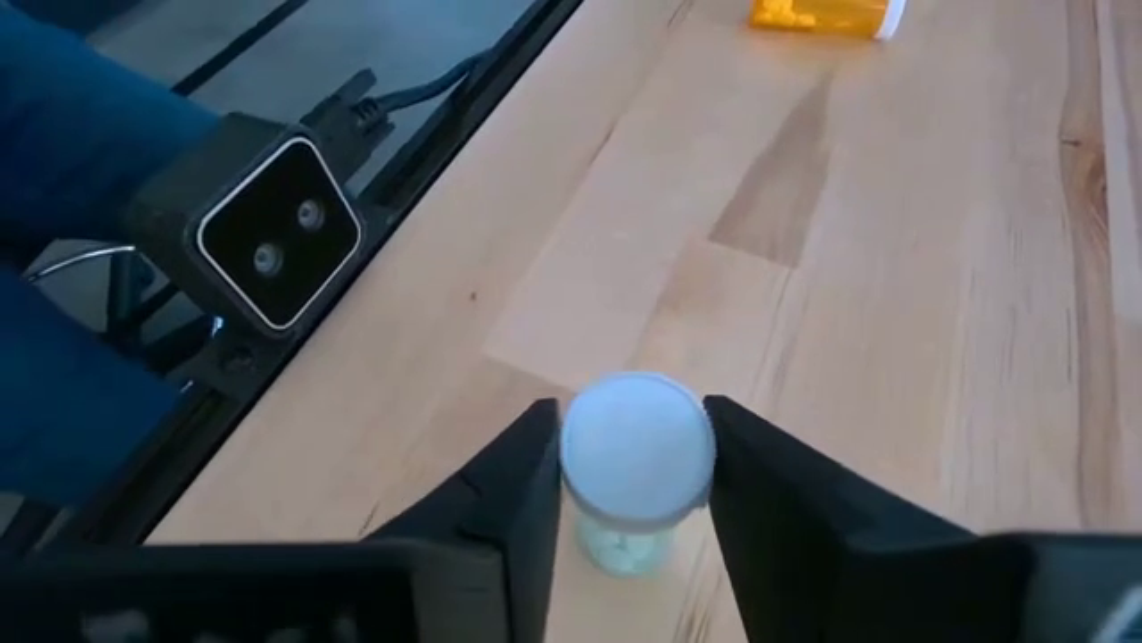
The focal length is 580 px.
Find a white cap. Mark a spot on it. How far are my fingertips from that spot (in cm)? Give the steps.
Where the fingertips would meet: at (639, 420), depth ~ 10.9 cm
White cap: at (636, 440), depth ~ 9.4 cm
Forward = object depth - fingertip depth = 9.4 - 10.9 = -1.5 cm
Right of the fingertips ~ -0.2 cm
Down from the fingertips ~ 0.1 cm
Distance = sqrt(forward**2 + right**2 + down**2) = sqrt((-1.5)**2 + (-0.2)**2 + 0.1**2) = 1.5 cm
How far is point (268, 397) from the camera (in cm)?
16.8
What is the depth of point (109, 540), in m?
0.147
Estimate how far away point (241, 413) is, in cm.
16.6
